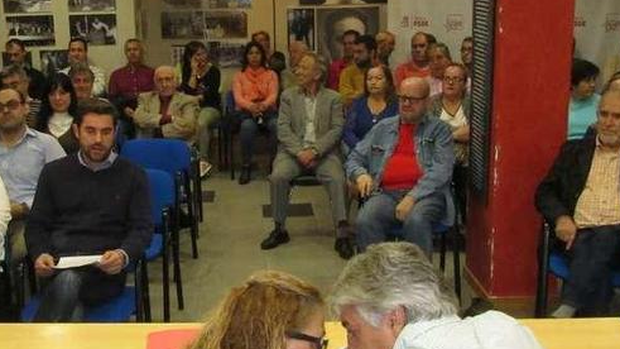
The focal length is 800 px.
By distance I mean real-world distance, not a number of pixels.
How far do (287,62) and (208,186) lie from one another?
134 inches

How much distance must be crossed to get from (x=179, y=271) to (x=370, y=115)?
1.80 meters

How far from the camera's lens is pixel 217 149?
7777mm

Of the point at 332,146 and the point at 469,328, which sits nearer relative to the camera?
the point at 469,328

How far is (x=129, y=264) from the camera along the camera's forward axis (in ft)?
10.5

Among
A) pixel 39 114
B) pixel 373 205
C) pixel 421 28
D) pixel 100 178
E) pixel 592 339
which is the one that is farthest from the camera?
pixel 421 28

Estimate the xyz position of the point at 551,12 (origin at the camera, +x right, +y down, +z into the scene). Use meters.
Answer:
(1.12, -0.76, 3.77)

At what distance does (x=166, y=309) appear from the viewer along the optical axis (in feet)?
13.0

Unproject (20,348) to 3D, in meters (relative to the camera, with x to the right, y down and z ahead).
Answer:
(-0.82, 0.49, 2.23)

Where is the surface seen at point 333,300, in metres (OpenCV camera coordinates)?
(0.05, 0.28, 1.78)

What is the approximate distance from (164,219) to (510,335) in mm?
2516

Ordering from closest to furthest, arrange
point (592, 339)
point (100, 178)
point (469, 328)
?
1. point (469, 328)
2. point (592, 339)
3. point (100, 178)

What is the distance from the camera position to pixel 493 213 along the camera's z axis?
406cm

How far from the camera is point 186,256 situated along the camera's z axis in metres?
5.12

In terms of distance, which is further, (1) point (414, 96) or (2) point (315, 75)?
(2) point (315, 75)

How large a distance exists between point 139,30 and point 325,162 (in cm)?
434

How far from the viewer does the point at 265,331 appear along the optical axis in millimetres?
1510

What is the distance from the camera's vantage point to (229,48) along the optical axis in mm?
9821

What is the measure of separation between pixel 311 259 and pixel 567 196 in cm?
181

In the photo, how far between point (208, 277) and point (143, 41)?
5.25 metres

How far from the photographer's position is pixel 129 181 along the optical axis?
3.38 m

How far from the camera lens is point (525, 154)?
3955mm

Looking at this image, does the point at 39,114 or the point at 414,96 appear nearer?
the point at 414,96
